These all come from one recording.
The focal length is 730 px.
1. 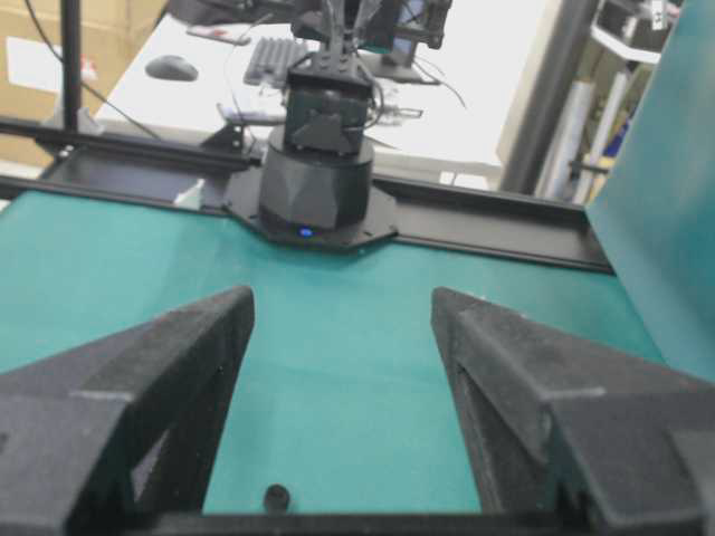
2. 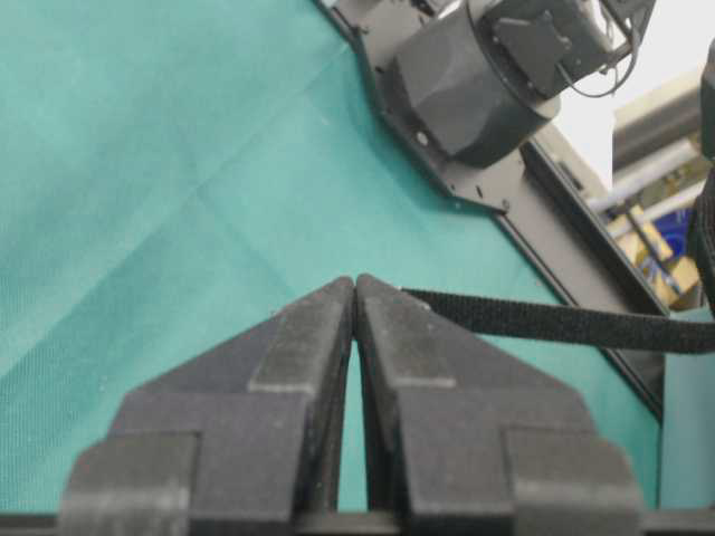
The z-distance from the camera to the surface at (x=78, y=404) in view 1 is 8.5 cm.
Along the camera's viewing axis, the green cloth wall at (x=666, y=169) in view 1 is 80.3 cm out.
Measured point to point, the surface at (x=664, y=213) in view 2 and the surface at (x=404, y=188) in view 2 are 205.1 cm apart.
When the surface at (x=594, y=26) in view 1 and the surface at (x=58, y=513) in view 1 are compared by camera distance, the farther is the surface at (x=594, y=26) in view 1.
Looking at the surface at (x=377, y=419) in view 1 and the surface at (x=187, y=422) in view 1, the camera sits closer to the surface at (x=187, y=422) in view 1.
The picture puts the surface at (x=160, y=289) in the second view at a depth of 35.5 cm.
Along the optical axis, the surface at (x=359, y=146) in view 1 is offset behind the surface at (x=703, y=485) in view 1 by 71.4 cm.
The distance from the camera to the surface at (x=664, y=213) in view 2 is 235.3 cm.
